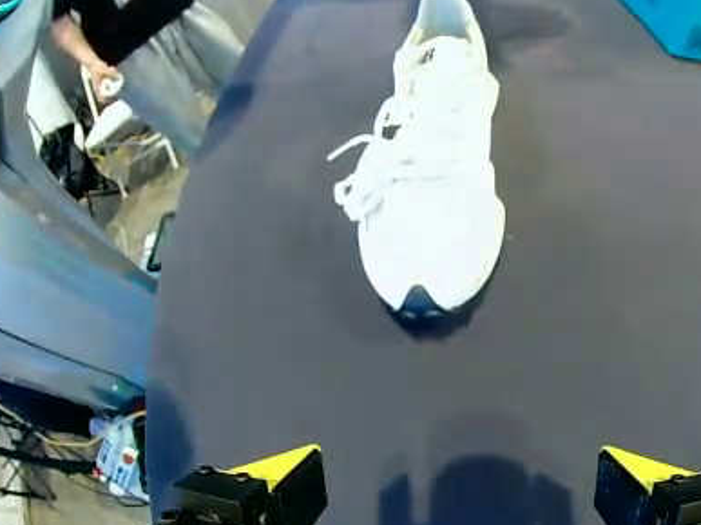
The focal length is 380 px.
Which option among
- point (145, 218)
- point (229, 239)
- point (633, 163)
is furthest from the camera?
point (145, 218)

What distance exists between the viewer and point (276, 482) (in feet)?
0.263

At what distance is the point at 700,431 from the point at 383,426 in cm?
23.4

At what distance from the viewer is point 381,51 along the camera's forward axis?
0.455m

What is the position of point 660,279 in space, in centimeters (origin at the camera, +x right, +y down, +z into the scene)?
(23.3, 0.6, 22.1)

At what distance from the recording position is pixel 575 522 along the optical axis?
0.560 ft

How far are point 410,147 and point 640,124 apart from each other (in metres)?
0.259

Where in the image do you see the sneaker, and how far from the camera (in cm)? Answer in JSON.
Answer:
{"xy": [433, 151], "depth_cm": 24.3}

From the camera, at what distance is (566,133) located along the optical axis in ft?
1.013

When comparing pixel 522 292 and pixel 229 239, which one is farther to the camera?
pixel 229 239

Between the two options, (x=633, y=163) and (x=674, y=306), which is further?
(x=633, y=163)

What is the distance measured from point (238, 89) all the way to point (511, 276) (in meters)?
0.477

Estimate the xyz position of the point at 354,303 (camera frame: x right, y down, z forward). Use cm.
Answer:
(0.3, 3.1, 29.5)

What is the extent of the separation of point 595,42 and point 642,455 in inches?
19.29

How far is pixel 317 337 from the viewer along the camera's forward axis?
292 millimetres

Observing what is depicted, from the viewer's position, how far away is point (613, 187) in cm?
26.8

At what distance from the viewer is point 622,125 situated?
295mm

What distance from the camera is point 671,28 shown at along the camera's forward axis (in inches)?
12.16
